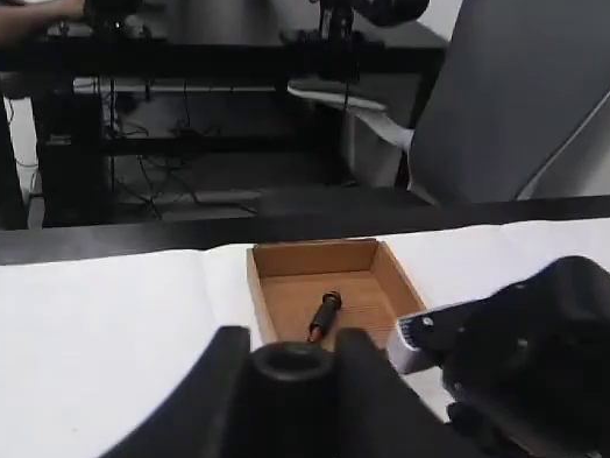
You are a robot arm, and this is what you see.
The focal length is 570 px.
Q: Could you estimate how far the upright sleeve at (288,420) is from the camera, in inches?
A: 3.9 in
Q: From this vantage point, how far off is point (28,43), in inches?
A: 47.4 in
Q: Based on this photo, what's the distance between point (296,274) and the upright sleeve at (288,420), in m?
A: 0.530 m
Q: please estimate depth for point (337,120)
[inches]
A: 92.3 in
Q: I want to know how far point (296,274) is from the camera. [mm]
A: 627 mm
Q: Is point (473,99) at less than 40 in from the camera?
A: no
